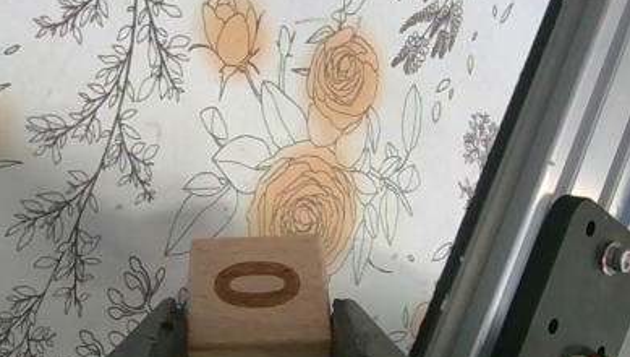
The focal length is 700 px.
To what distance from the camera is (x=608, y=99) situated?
11.40 inches

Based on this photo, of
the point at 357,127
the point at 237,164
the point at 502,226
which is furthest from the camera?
the point at 502,226

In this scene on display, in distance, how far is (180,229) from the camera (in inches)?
7.06

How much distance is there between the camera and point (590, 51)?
0.914 feet

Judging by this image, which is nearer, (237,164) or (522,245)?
(237,164)

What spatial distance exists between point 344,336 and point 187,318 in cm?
3.3

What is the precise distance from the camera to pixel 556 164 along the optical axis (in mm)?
274

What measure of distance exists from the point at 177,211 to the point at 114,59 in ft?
0.13

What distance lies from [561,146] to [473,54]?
61 mm

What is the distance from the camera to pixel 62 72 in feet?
0.52

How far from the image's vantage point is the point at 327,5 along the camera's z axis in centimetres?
20.1

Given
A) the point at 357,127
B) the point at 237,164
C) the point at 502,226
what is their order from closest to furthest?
the point at 237,164
the point at 357,127
the point at 502,226

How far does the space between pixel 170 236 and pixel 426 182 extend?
93 mm

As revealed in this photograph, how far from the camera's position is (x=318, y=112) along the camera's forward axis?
0.664 feet

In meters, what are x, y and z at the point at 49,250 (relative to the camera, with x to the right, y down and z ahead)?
(-0.062, 0.017, 0.159)

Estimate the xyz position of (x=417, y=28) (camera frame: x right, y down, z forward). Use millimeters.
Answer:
(31, -46, 223)

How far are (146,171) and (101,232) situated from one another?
1.9 cm

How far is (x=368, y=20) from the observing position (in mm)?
210

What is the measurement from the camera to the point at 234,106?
0.18 m

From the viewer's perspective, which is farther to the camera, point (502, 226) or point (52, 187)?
point (502, 226)

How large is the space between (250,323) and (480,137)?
0.14 metres

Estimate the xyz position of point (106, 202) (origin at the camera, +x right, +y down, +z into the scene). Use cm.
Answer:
(-5.1, 0.6, 16.6)
